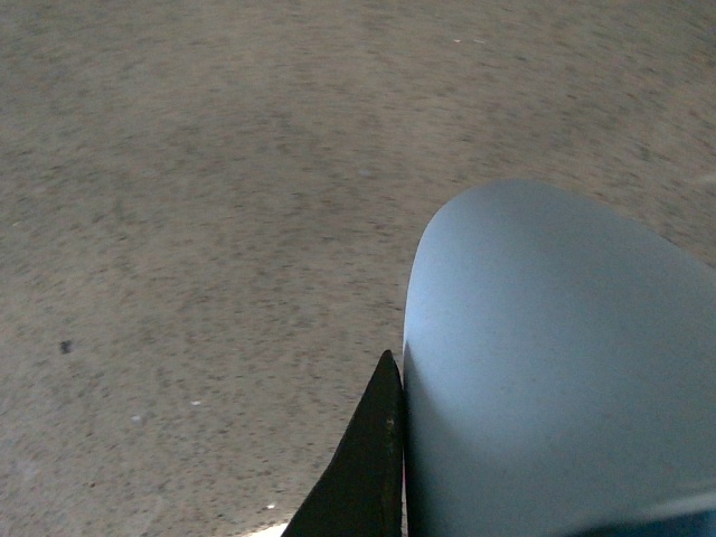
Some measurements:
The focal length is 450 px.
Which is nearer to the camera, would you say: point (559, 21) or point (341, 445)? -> Point (341, 445).
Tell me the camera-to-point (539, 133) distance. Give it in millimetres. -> 235 mm.
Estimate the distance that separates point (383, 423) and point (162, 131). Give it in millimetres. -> 236 mm.
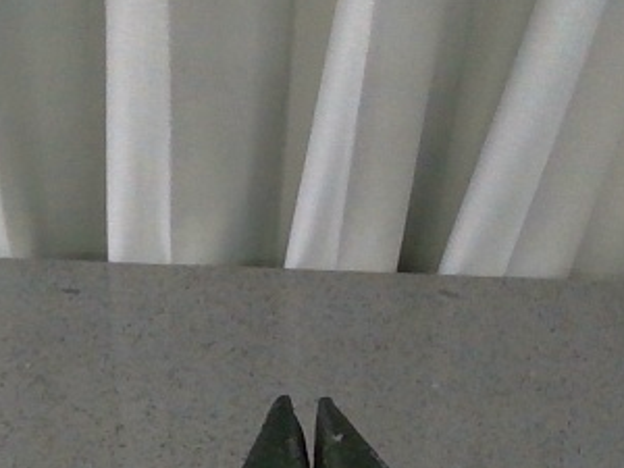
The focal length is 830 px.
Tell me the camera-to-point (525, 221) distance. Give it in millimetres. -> 632 mm.
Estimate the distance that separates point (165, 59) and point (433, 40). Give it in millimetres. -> 172 mm.
